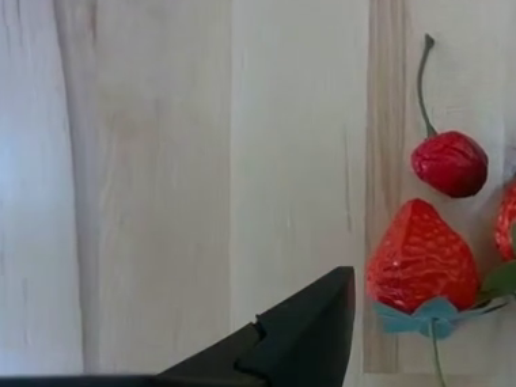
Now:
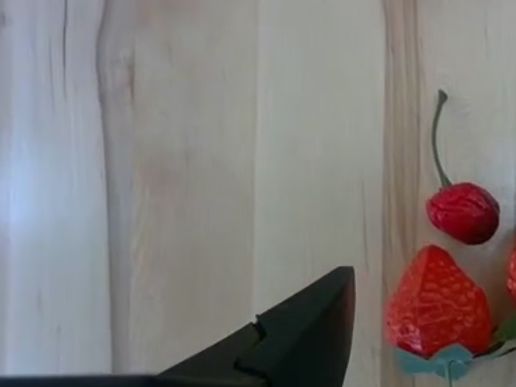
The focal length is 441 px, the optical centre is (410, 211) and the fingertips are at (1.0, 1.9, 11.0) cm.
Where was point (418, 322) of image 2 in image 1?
[400, 276]
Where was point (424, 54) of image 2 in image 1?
out of view
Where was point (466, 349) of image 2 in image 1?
[450, 303]
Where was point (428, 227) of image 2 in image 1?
[413, 180]
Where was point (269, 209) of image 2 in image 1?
[247, 163]
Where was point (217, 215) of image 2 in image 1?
[191, 169]
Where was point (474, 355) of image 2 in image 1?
[458, 309]
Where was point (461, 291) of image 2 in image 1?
[445, 244]
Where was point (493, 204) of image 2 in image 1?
[481, 154]
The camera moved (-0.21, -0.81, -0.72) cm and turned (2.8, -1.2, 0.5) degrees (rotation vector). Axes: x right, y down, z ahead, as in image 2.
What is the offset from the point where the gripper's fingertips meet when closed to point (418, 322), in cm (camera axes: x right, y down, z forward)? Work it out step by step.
Same point in image 1: (400, 276)
Lens distortion: small
Without the rotation = (400, 276) rotated by (-2.8, 1.2, -0.5) degrees = (410, 298)
Parallax in y = 298 - 322 = -24 px
Pixels from centre = 298 - 211 = 87 px
Depth = (focal length * move down - pixels from centre * move ahead) / parallax = (441 * (-0.81) - 87 * (-0.72)) / (-24) = (-357.21 - (-62.64)) / (-24) = -294.57 / (-24) = 12.3 cm
Right of the camera = (x - centre x) * depth / focal length = (418 - 410) * 12.3 / 441 = 0.2 cm
Down from the camera = (y - centre y) * depth / focal length = (322 - 211) * 12.3 / 441 = 3.1 cm
Offset = (right, down, depth) - fingertips = (0.2, 3.1, 12.3) - (1.0, 1.9, 11.0) = (-0.8, 1.2, 1.3) cm
Between the fingers? maybe
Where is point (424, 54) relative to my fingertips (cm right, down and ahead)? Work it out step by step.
Same point in image 1: out of view, so can't triangulate
Estimated depth: about 15.7 cm
Right of the camera = (x - centre x) * depth / focal length = (424 - 410) * 15.7 / 441 = 0.5 cm
Down from the camera = (y - centre y) * depth / focal length = (54 - 211) * 15.7 / 441 = -5.6 cm
Offset = (right, down, depth) - fingertips = (0.5, -5.6, 15.7) - (1.0, 1.9, 11.0) = (-0.5, -7.5, 4.7) cm
Between the fingers? no
